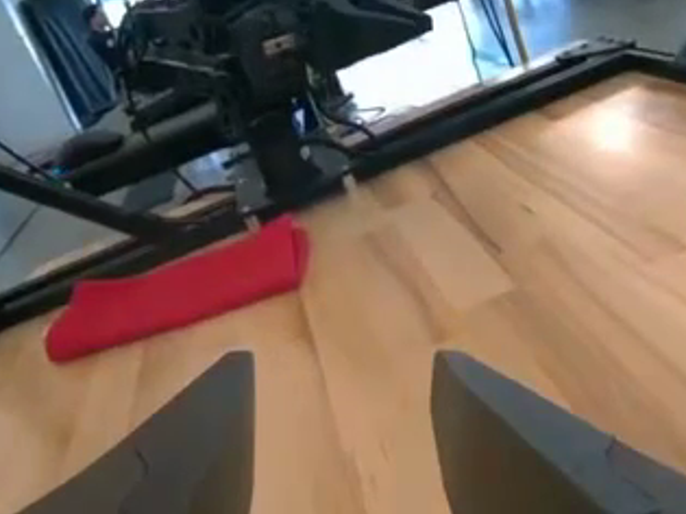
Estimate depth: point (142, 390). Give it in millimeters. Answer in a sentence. Looking through the camera, point (142, 390) is about 509 millimeters away.
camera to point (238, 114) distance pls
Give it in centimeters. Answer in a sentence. The camera sees point (238, 114) at a depth of 68 centimeters.
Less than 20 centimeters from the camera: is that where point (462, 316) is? no
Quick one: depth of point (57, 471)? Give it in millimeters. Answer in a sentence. The range from the camera to point (57, 471) is 454 millimeters.
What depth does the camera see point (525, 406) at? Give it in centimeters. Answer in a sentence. Point (525, 406) sits 9 centimeters from the camera.
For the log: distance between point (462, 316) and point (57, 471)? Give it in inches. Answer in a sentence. Taking depth into account, point (462, 316) and point (57, 471) are 11 inches apart.
